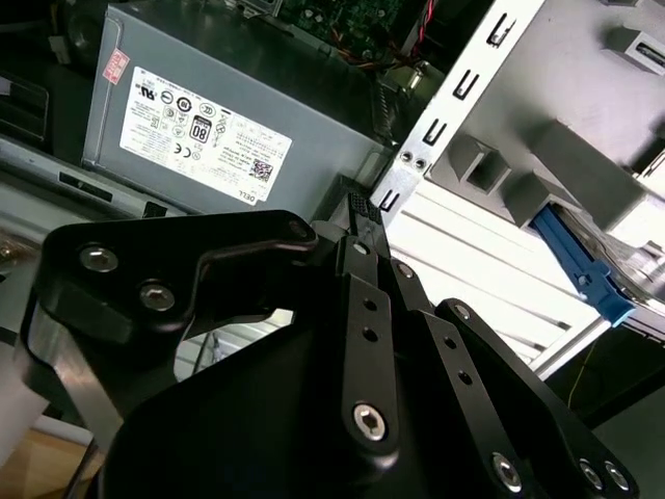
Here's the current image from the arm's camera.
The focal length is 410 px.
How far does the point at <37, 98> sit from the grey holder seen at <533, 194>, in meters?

0.346 meters

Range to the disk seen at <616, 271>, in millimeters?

263 millimeters

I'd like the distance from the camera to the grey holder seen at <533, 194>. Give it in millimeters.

343 millimeters

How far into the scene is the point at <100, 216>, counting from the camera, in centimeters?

21.6 centimeters

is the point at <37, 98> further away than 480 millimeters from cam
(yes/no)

no

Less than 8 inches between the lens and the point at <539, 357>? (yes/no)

no

